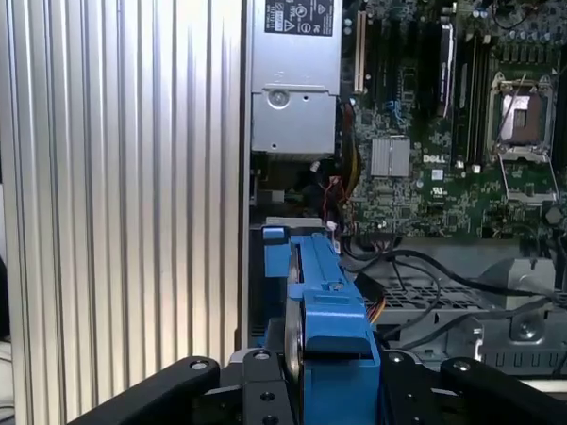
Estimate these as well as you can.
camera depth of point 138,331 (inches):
18
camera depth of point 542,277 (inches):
14
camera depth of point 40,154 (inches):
17
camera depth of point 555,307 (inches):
14
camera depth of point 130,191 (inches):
17
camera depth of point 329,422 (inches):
4
